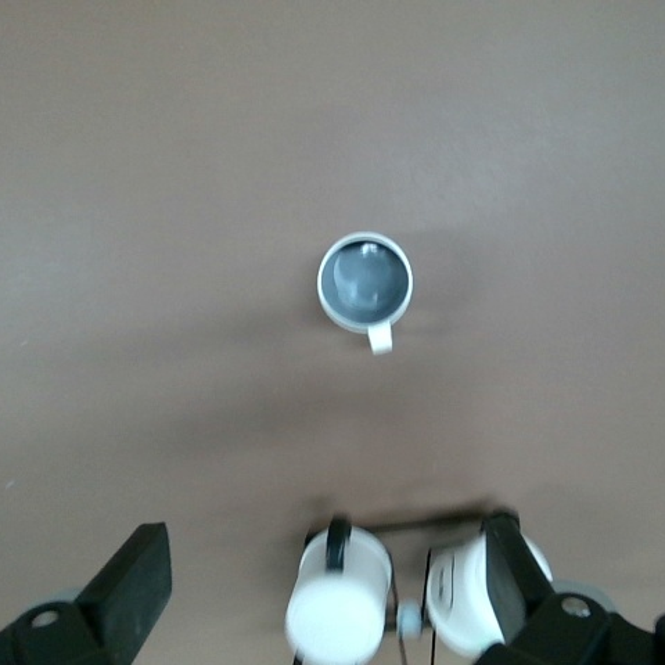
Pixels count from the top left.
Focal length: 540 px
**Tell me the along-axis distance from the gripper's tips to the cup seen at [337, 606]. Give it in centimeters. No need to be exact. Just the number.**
28

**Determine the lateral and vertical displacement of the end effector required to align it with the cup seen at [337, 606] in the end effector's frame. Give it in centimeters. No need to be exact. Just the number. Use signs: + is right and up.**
[-1, -21]

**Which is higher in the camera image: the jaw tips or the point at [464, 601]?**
the jaw tips

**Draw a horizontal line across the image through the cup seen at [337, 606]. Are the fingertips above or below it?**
above

